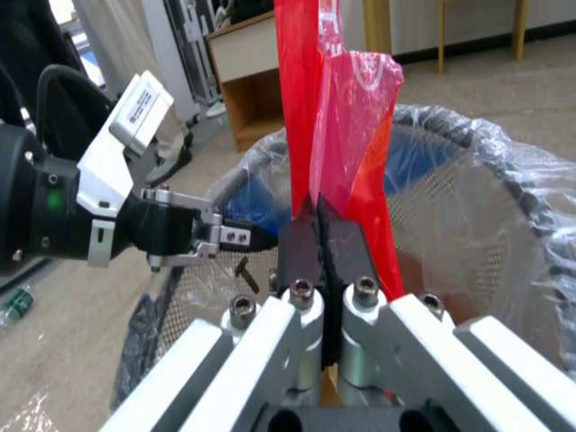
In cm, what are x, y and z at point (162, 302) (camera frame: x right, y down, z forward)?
(-8.9, 4.4, 20.7)

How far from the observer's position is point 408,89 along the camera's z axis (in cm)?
150.2

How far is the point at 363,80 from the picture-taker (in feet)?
0.44

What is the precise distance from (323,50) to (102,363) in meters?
0.83

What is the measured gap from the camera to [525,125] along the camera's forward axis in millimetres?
957

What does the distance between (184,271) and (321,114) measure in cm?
14.9

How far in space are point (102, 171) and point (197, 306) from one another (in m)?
0.10

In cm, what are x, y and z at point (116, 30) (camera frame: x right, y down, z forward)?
(-72.2, -59.1, 122.5)

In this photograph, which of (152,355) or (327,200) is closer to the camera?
(327,200)

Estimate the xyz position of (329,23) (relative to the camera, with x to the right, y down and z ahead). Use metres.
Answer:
(0.019, -0.067, 0.134)

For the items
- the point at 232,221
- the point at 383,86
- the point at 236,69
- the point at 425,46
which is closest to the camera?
the point at 383,86

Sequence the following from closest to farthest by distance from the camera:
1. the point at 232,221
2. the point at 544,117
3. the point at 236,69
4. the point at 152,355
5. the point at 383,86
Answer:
the point at 383,86 < the point at 152,355 < the point at 232,221 < the point at 544,117 < the point at 236,69

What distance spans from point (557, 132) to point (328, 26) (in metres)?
1.10

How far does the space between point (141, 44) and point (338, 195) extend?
4.647 ft

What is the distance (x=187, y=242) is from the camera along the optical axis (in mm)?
223

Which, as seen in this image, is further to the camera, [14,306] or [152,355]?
[14,306]

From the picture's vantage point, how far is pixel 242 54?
120.8 centimetres

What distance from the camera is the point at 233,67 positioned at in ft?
4.09

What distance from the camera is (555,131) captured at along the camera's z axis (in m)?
0.89

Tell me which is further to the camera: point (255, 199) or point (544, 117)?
point (544, 117)

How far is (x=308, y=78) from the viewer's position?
0.434ft

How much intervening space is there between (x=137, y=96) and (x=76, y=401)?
702mm

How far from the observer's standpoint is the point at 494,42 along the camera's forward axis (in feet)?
5.13
